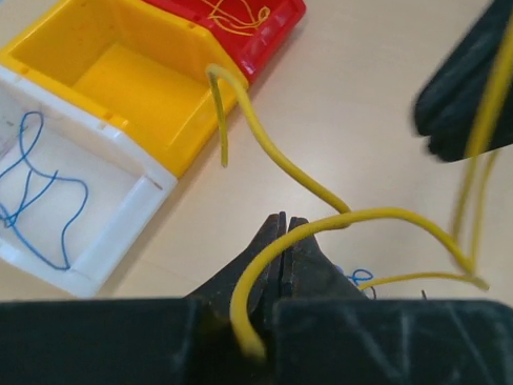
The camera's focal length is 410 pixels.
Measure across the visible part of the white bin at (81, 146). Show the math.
True size ≈ 12.1 cm
Opposite edges: (2, 257), (81, 112)
Apparent size = √((81 − 2)² + (257 − 112)²) = 165 px
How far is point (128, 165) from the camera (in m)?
0.36
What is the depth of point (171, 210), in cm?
38.0
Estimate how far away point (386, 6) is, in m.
0.50
